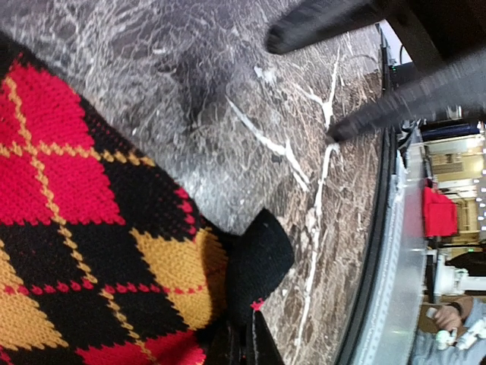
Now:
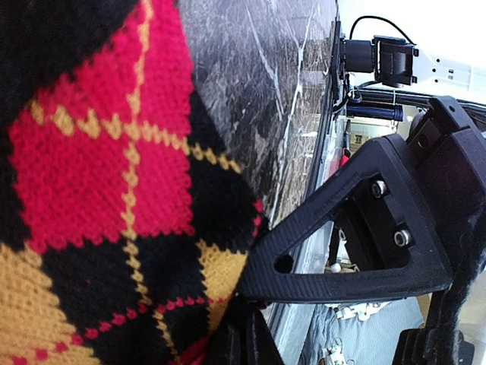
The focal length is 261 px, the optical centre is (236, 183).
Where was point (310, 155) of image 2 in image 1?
[368, 206]
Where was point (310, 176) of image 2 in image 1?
[371, 228]
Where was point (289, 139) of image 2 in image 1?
[325, 203]
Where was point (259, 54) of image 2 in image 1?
[256, 138]
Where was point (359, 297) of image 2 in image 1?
moved
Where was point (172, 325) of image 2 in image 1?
on the gripper
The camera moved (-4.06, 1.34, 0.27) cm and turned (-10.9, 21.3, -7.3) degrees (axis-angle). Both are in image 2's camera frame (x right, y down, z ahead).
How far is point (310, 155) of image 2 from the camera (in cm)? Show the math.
Match in image 1: (368, 206)
Lens distortion: too large to triangulate
Depth ≈ 24.9 cm
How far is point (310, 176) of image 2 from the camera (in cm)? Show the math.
Match in image 1: (371, 228)
Lens distortion: too large to triangulate
Depth ≈ 25.8 cm
